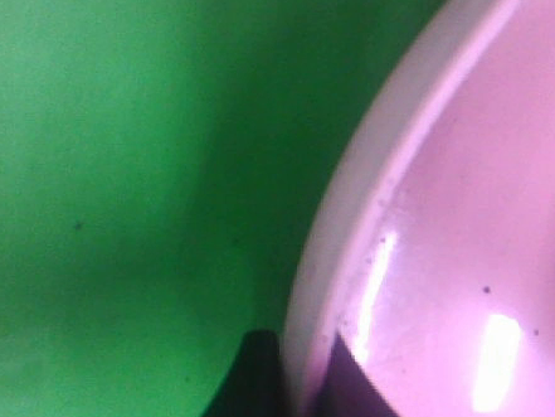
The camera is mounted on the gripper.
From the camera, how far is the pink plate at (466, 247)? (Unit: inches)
5.2
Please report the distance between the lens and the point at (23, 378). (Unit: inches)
4.9
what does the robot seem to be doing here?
it seems to be lining up its gripper with the rim of a pink dish.
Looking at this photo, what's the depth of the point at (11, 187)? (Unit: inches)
4.4
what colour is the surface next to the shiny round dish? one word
green
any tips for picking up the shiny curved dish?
grip it gently by the rim
